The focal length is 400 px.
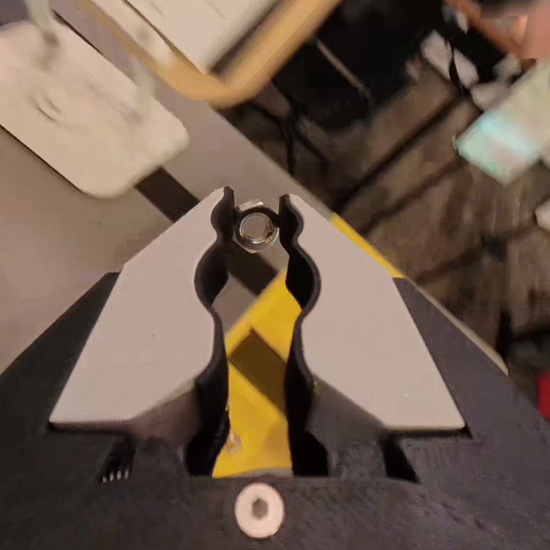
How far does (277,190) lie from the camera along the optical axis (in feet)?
1.702

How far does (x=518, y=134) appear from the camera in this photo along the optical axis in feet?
3.960

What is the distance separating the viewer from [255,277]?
17.46 inches

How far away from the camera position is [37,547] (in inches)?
1.90

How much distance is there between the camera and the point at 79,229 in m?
0.366

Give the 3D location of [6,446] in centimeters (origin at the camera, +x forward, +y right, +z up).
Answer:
(6.1, -4.1, -2.5)

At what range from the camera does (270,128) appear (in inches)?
91.28

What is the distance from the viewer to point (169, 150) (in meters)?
0.454

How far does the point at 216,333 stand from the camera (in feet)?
0.263

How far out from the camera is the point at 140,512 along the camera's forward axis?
0.052 meters

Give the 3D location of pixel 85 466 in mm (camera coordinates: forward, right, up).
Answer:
(59, -28, -27)
